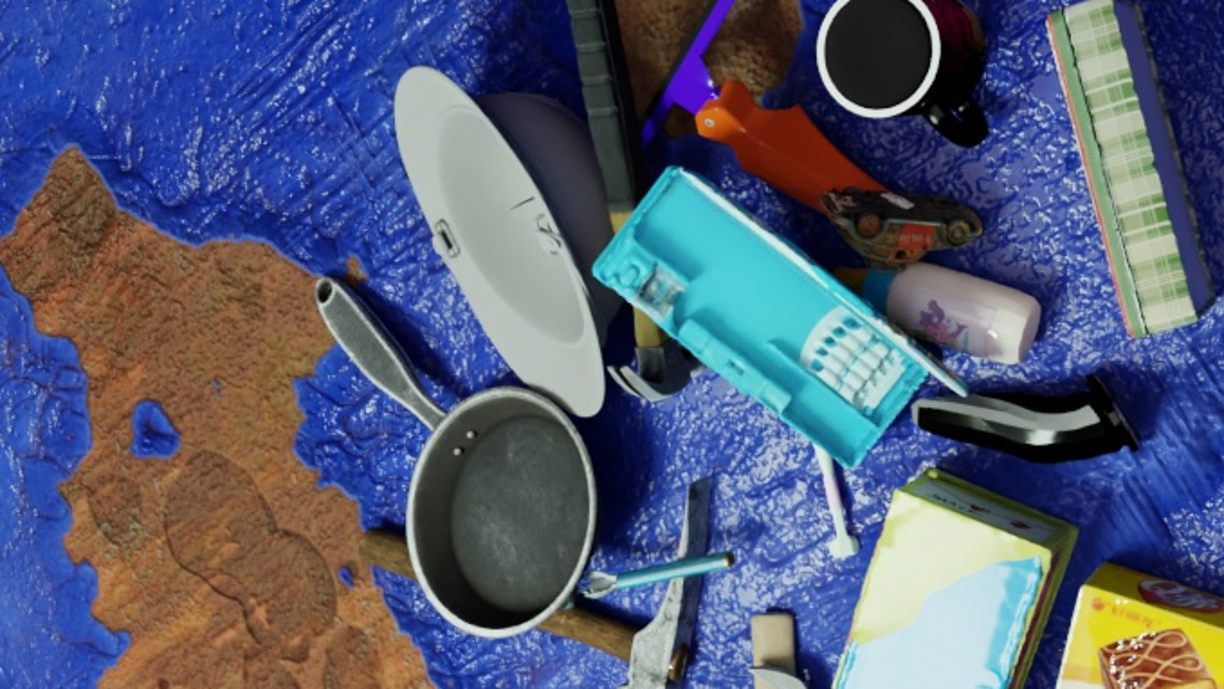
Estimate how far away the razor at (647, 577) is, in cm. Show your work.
Edges: (578, 588), (735, 562)
Real size across the line of sight ≈ 11.8 cm
Size in pixels = √((735 − 578)² + (588 − 562)²) = 159 px
Focal length ≈ 1650 px
Depth = focal length × real size ÷ size in pixels = 1650 × 11.8 ÷ 159 = 122.5 cm
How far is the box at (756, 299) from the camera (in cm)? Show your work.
Edges: (664, 171), (962, 394)
Real size across the line of sight ≈ 24.2 cm
Size in pixels = √((962 − 664)² + (394 − 171)²) = 372 px
Depth = focal length × real size ÷ size in pixels = 1650 × 24.2 ÷ 372 = 107.3 cm
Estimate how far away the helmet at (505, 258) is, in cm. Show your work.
Edges: (478, 97), (586, 418)
Real size across the line of sight ≈ 24.4 cm
Size in pixels = √((586 − 478)² + (418 − 97)²) = 339 px
Depth = focal length × real size ÷ size in pixels = 1650 × 24.4 ÷ 339 = 118.8 cm
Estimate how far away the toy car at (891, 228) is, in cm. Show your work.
Edges: (824, 213), (983, 225)
Real size across the line of sight ≈ 10.6 cm
Size in pixels = √((983 − 824)² + (225 − 213)²) = 159 px
Depth = focal length × real size ÷ size in pixels = 1650 × 10.6 ÷ 159 = 110.0 cm
